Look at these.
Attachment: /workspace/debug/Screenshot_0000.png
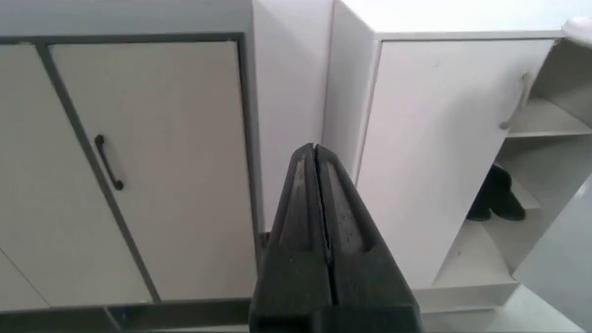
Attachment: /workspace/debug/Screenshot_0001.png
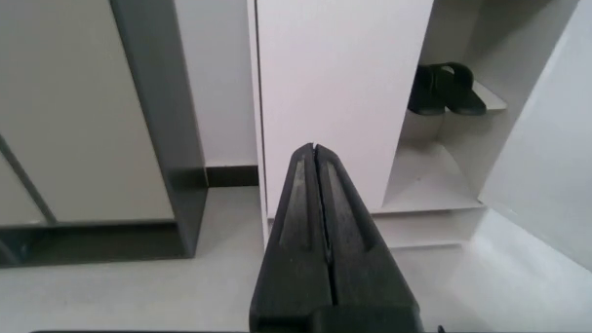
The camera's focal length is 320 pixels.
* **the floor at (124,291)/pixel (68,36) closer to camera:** Pixel (68,36)
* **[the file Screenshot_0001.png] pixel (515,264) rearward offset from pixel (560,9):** 10.5 inches
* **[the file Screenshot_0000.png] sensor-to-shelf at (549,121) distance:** 25.4 inches
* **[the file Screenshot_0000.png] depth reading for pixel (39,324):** 32.5 inches
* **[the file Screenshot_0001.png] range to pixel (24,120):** 19.7 inches
